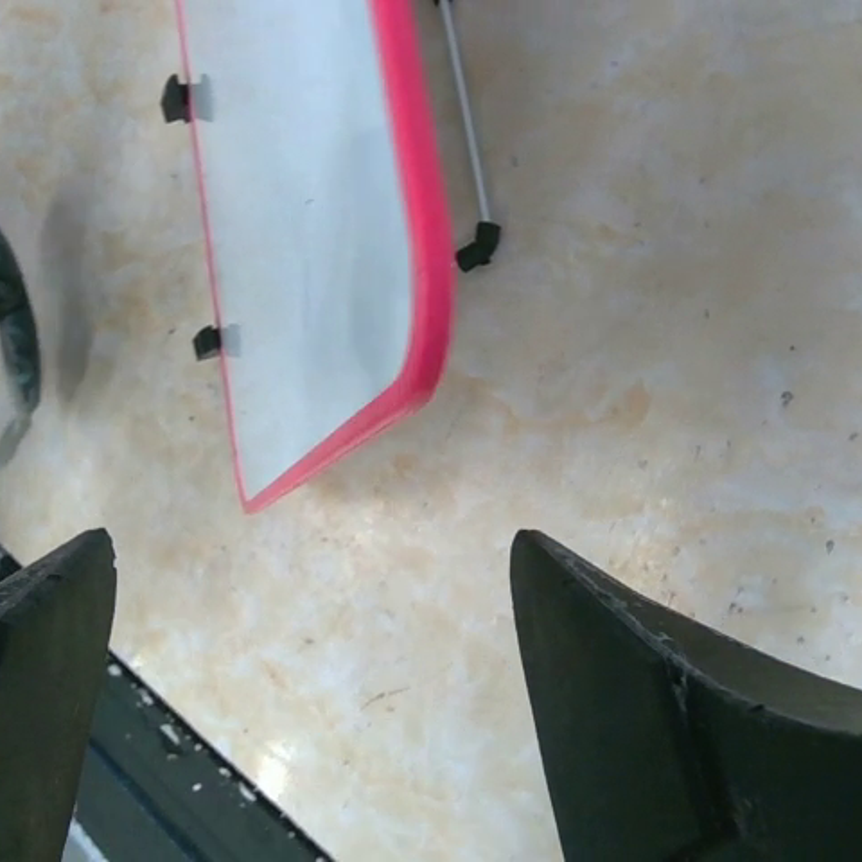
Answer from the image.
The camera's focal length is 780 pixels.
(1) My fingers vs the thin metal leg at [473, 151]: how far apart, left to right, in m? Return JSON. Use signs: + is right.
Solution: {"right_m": 0.069}
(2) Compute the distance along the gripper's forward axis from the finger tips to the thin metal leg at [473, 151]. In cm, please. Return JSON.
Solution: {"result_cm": 25.8}
